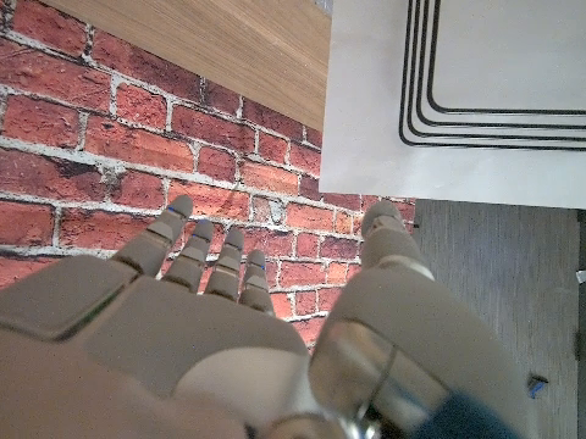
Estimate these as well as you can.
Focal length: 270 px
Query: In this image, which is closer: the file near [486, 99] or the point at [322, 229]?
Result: The file near [486, 99].
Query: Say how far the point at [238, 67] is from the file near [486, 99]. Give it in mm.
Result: 394 mm.
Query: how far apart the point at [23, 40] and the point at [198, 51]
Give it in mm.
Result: 247 mm.
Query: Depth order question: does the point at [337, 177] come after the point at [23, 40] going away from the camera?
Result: No.
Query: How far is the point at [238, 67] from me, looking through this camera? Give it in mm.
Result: 506 mm.
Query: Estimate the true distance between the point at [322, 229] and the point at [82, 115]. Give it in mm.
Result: 585 mm.
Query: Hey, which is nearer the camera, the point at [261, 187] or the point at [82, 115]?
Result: The point at [82, 115].
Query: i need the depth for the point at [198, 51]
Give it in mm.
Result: 463 mm.
